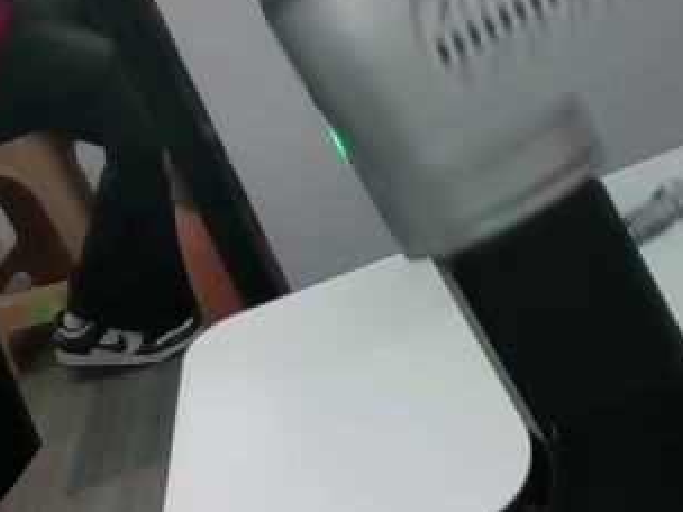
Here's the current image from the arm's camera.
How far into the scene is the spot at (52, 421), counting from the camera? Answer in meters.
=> Somewhere near 2.310 m.
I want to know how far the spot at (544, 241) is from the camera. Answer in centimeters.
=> It's roughly 27.2 cm from the lens.
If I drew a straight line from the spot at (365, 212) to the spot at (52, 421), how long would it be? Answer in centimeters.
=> My estimate is 159.7 cm.
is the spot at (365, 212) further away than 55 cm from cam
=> yes
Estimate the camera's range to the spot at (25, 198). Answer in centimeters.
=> It's about 257.3 cm away.
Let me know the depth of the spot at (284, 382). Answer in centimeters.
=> Depth: 65.4 cm.
